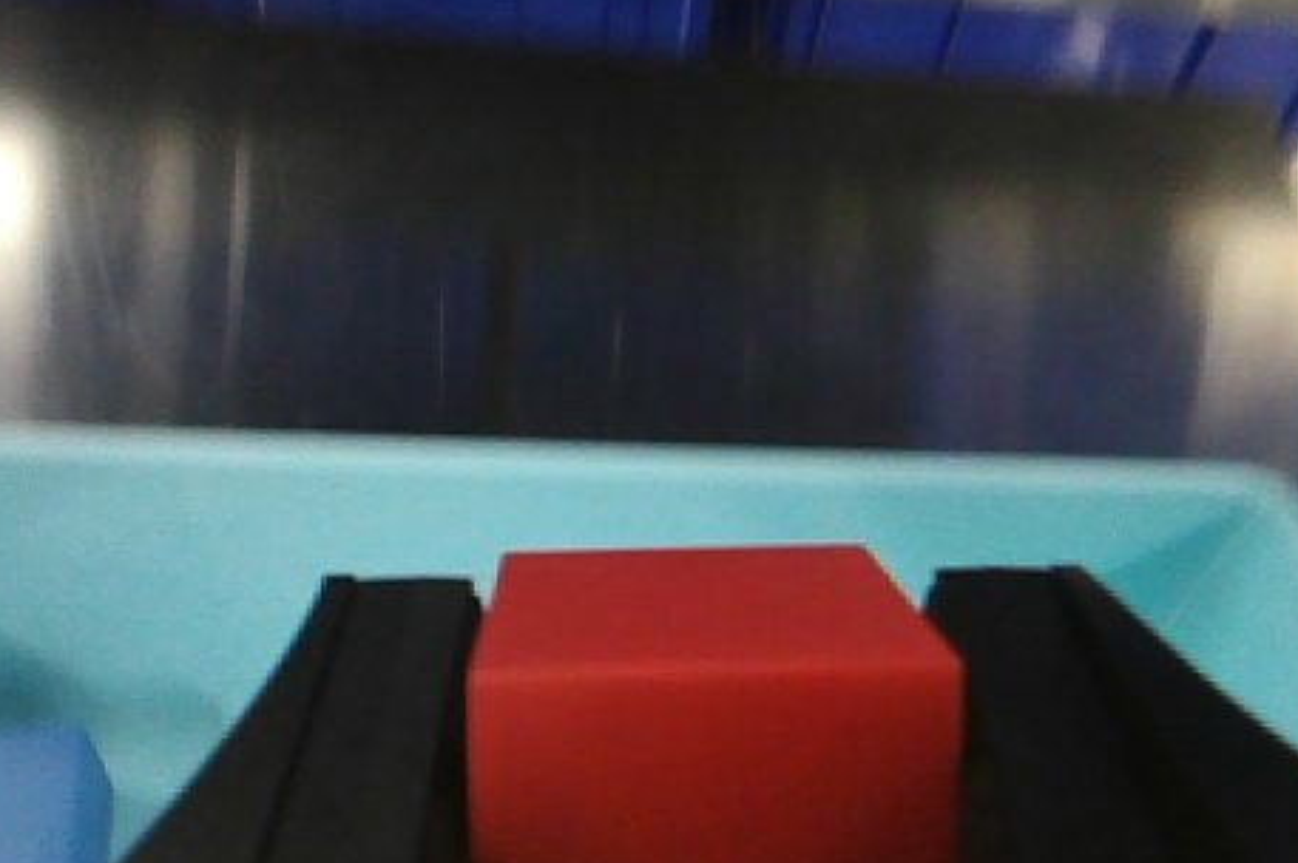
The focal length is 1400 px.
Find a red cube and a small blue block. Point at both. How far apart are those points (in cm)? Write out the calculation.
Red cube: pixel (720, 730), depth ≈ 9.4 cm
Small blue block: pixel (1, 844), depth ≈ 28.7 cm
Offset in the image plane ≈ 16.6 cm
Depth offset = 28.7 − 9.4 = 19.3 cm
Distance = √(offset in the image plane² + depth offset²) = √(16.6² + 19.3²) = 25.5 cm
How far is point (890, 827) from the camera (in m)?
0.096
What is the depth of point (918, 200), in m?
0.490
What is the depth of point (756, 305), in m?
0.453
